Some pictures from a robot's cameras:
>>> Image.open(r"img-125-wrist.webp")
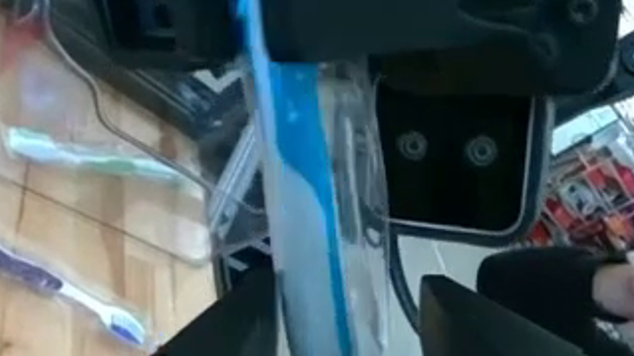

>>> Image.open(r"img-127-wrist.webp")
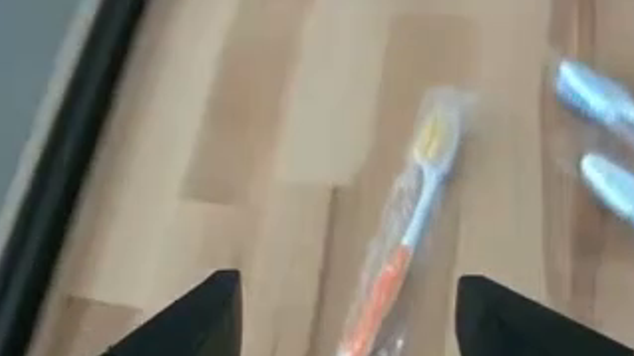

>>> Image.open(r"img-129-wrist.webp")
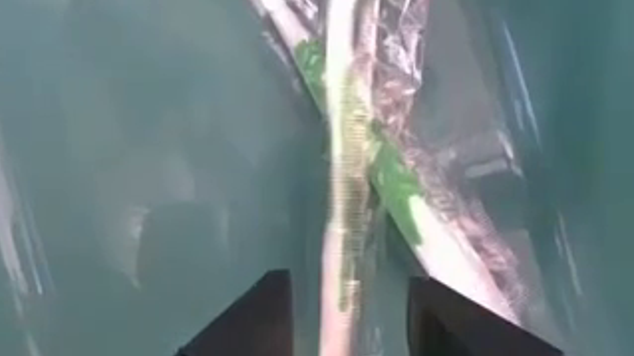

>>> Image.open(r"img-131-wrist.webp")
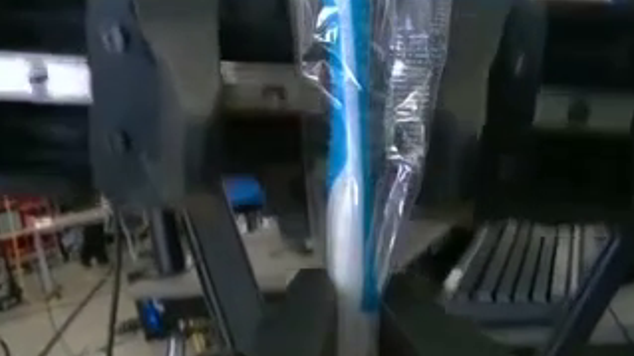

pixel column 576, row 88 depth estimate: 168 mm
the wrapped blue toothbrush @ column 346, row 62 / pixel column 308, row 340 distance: 44 mm
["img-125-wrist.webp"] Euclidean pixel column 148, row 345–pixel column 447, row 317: 364 mm
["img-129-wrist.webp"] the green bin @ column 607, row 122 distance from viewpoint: 148 mm
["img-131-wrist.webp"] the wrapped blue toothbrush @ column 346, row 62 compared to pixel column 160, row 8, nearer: the wrapped blue toothbrush @ column 346, row 62
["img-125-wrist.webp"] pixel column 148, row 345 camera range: 419 mm
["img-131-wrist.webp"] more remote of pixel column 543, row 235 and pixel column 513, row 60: pixel column 543, row 235
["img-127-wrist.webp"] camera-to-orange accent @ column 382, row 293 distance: 269 mm
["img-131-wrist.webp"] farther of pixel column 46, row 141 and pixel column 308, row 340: pixel column 46, row 141
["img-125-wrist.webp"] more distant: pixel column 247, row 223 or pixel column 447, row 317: pixel column 247, row 223
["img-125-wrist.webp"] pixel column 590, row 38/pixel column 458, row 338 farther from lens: pixel column 590, row 38
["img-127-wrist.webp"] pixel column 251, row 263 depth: 286 mm
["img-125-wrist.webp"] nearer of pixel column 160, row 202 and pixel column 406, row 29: pixel column 406, row 29
